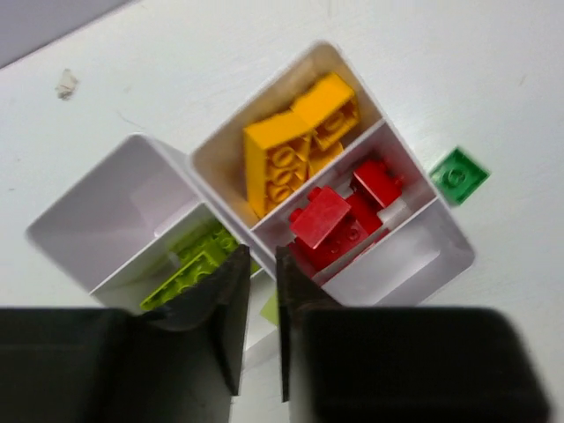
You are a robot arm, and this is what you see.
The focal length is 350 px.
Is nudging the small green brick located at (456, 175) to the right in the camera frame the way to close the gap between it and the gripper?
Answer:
No
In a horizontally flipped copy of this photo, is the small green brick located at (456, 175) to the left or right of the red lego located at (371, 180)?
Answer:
Left
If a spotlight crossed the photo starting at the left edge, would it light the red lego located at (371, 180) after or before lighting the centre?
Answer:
After
